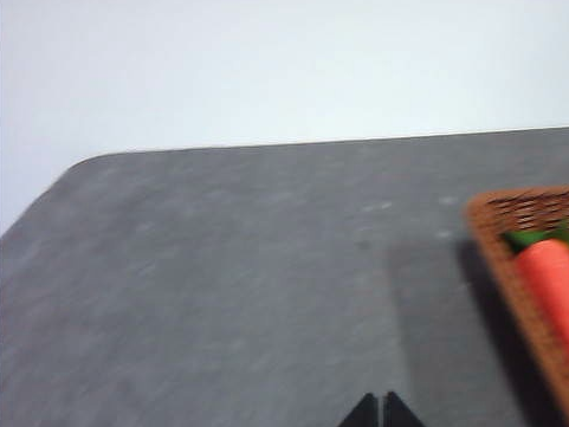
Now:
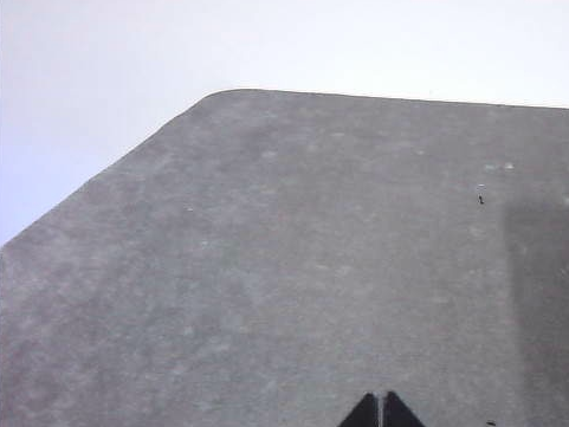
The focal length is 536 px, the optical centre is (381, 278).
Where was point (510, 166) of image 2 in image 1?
[386, 204]
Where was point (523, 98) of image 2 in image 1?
[391, 132]
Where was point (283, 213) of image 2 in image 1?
[167, 292]
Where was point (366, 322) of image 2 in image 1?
[265, 398]
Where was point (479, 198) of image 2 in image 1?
[361, 243]
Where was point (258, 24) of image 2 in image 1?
[114, 88]
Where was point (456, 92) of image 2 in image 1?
[327, 133]
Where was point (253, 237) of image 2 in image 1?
[139, 324]
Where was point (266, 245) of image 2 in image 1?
[154, 331]
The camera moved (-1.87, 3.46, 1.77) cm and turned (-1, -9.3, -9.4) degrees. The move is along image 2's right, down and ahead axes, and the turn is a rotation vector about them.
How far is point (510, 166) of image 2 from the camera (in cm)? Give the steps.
Match in image 1: (386, 204)
Lens distortion: small
With the camera's turn undone = (386, 204) rotated by (1, 9.3, 9.4) degrees = (487, 202)
Disparity in y = 202 − 166 = 36 px
Pixels from centre = 202 − 278 = -76 px
Depth = (focal length × move down − pixels from centre × move ahead) ÷ disparity = (536 × 3.46 − (-76) × 1.77) ÷ 36 = (1854.56 − (-134.52)) ÷ 36 = 1989.08 ÷ 36 = 55.3 cm
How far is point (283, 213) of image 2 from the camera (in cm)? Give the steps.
Match in image 1: (167, 292)
Lens distortion: small
With the camera's turn undone = (167, 292) rotated by (1, 9.3, 9.4) degrees = (263, 256)
Disparity in y = 256 − 213 = 43 px
Pixels from centre = 256 − 278 = -22 px
Depth = (focal length × move down − pixels from centre × move ahead) ÷ disparity = (536 × 3.46 − (-22) × 1.77) ÷ 43 = (1854.56 − (-38.94)) ÷ 43 = 1893.5 ÷ 43 = 44.0 cm
